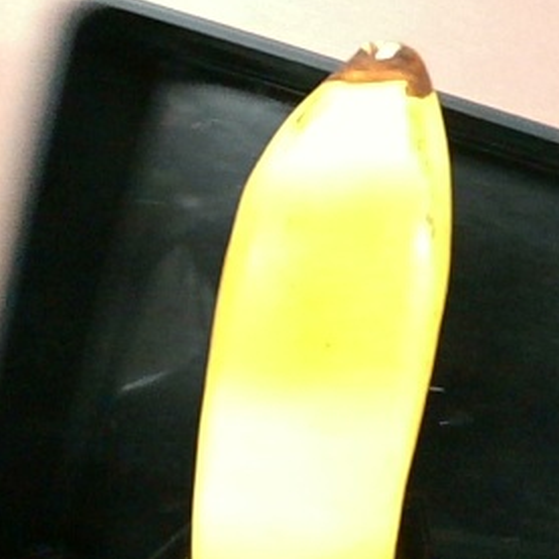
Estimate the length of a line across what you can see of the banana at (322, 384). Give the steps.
True size ≈ 3.3 cm
Edge pixels: (207, 367), (424, 400)
Size in pixels = sqrt((424 - 207)^2 + (400 - 367)^2) = 219 px
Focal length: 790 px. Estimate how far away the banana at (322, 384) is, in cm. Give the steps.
Distance = focal length * true size / size in pixels = 790 * 3.3 / 219 = 11.9 cm
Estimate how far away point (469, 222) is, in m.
0.315
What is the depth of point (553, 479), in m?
0.338
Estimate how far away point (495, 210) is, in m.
0.314
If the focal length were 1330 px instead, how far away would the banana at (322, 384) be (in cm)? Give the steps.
Distance = focal length * true size / size in pixels = 1330 * 3.3 / 219 = 20.0 cm
